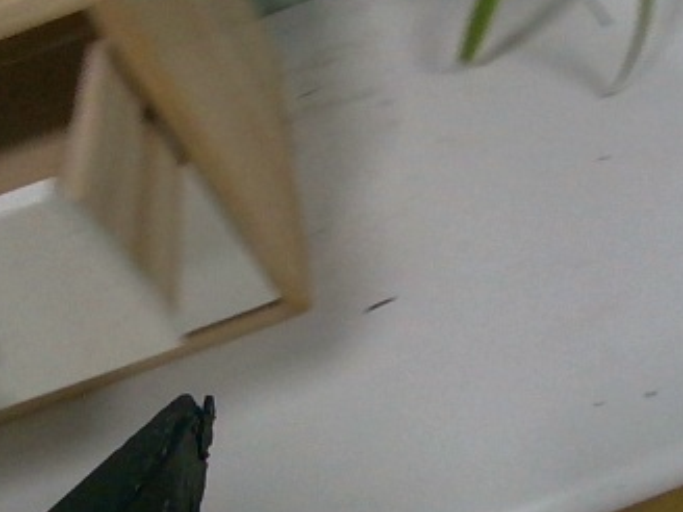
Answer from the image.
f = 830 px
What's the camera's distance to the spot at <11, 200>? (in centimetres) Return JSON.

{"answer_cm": 25.2}

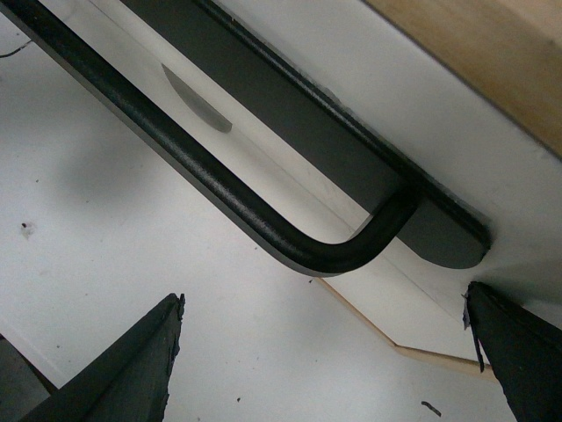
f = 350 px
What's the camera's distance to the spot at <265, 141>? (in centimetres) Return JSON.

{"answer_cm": 12.3}

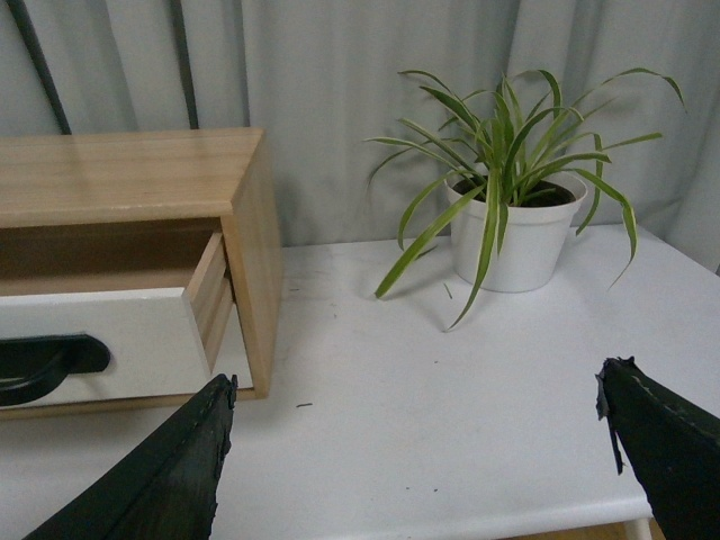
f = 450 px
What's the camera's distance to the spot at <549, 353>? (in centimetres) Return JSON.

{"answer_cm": 50.7}

